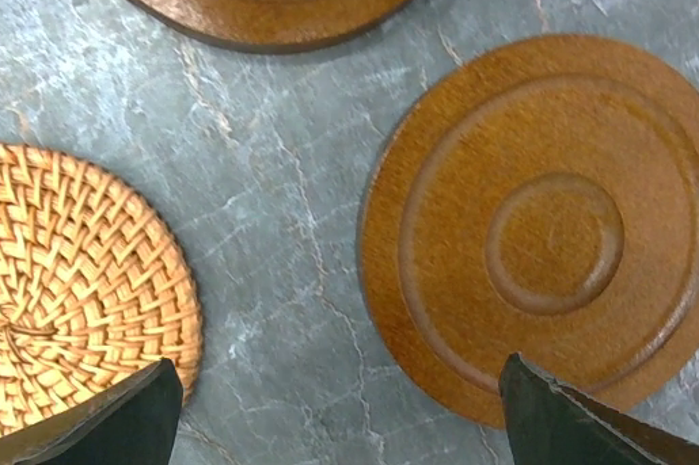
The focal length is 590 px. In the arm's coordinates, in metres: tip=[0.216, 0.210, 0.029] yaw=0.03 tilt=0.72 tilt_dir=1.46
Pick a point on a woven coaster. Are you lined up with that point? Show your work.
Woven coaster: pixel (3, 281)
Where the gripper would land if lowered straight down: (331, 350)
Error right in the image ≈ -0.087 m
Error up in the image ≈ 0.023 m
Image right, in the arm's axes = (cos(yaw), sin(yaw)) = (cos(0.03), sin(0.03)) = (1.000, 0.030)
Image up, in the arm's axes = (-sin(yaw), cos(yaw)) = (-0.030, 1.000)
Move = error right × image right + error up × image up = -0.087 × (1.000, 0.030) + 0.023 × (-0.030, 1.000) = (-0.088, 0.020) m
Target = tip + move = (0.216, 0.210) + (-0.088, 0.020) = (0.128, 0.230) m
Length of the move = √((-0.088)² + 0.020²) = 0.090 m
Lined up (within 0.02 m)? 0.090 ≥ 0.02, so no
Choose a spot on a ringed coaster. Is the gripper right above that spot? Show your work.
Ringed coaster: pixel (554, 216)
Where the gripper would land if lowered straight down: (331, 350)
Error right in the image ≈ 0.062 m
Error up in the image ≈ 0.039 m
Image right, in the arm's axes = (cos(yaw), sin(yaw)) = (cos(0.03), sin(0.03)) = (1.000, 0.030)
Image up, in the arm's axes = (-sin(yaw), cos(yaw)) = (-0.030, 1.000)
Move = error right × image right + error up × image up = 0.062 × (1.000, 0.030) + 0.039 × (-0.030, 1.000) = (0.061, 0.041) m
Target = tip + move = (0.216, 0.210) + (0.061, 0.041) = (0.277, 0.251) m
Length of the move = √(0.061² + 0.041²) = 0.073 m
Lined up (within 0.02 m)? 0.073 ≥ 0.02, so no
